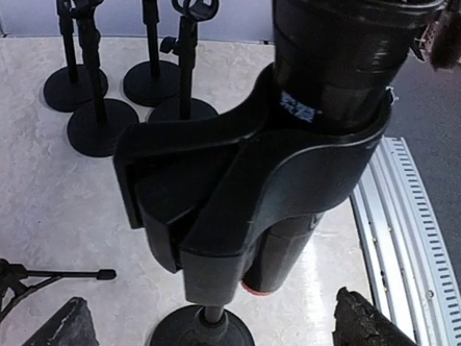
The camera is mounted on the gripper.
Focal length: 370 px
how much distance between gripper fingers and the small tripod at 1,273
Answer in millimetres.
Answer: That's about 302 mm.
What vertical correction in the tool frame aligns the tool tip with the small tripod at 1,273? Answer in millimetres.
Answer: Go 167 mm down.
